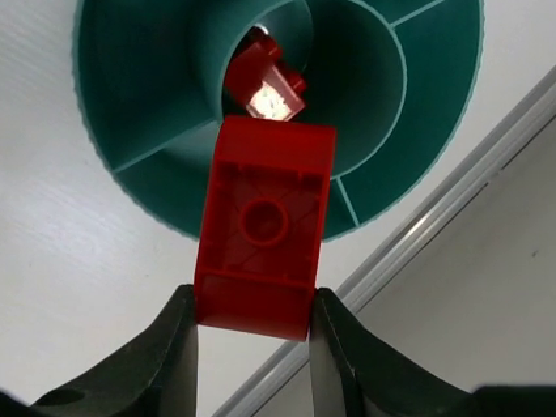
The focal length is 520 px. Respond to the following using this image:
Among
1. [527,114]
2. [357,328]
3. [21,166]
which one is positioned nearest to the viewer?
[357,328]

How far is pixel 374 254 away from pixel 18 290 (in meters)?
0.238

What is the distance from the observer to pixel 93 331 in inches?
12.95

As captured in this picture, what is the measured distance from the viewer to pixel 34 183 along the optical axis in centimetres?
27.2

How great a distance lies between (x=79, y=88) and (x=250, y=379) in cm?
29.4

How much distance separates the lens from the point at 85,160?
0.897 ft

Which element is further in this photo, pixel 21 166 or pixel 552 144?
pixel 552 144

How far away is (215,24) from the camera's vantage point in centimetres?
18.0

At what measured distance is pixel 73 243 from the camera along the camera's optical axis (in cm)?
29.5

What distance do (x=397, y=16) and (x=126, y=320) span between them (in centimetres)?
24.8

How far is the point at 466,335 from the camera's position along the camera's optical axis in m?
0.352

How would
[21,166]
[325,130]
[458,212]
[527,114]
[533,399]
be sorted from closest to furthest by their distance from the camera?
[533,399]
[325,130]
[21,166]
[527,114]
[458,212]

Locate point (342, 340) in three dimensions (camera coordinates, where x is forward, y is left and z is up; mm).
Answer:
(98, -12, -25)

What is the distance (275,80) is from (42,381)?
0.273 meters

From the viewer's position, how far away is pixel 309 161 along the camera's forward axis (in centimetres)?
13.7

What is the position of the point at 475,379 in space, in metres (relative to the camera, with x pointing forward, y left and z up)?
(0.332, -0.128, -0.111)

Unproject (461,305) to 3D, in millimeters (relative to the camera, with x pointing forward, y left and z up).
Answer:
(367, -130, -69)

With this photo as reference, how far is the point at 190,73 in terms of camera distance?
0.234 meters

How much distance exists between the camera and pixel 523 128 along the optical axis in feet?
1.199

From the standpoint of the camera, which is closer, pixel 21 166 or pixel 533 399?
pixel 533 399

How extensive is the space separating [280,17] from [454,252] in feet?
0.773

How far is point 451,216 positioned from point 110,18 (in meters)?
0.281

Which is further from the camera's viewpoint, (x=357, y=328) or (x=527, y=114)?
(x=527, y=114)
